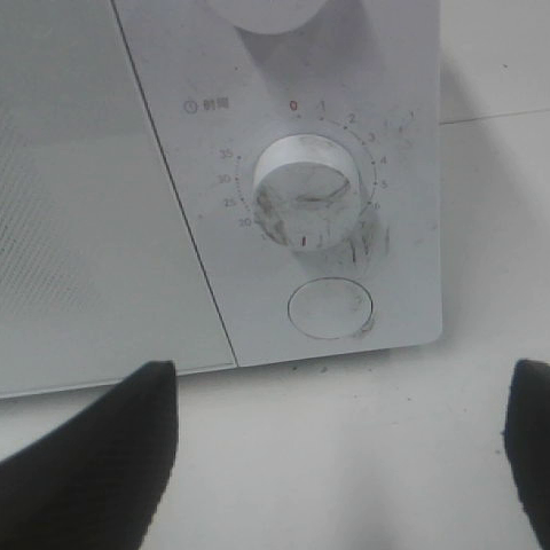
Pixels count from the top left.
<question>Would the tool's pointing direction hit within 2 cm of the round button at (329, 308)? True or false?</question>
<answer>false</answer>
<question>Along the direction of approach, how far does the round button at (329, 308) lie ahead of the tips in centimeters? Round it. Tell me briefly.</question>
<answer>Looks like 11 cm.</answer>
